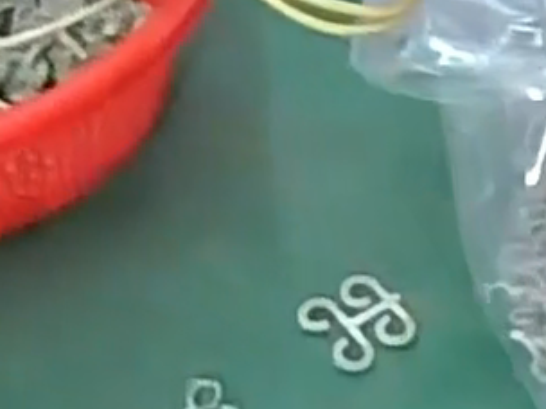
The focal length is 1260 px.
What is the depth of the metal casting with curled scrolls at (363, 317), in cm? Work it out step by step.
Endpoints: (307, 334), (388, 288)
True size ≈ 3.4 cm
Size in pixels = √((388 - 307)² + (334 - 288)²) = 93 px
Distance from the camera = focal length × true size / size in pixels = 1260 × 3.4 / 93 = 46.1 cm
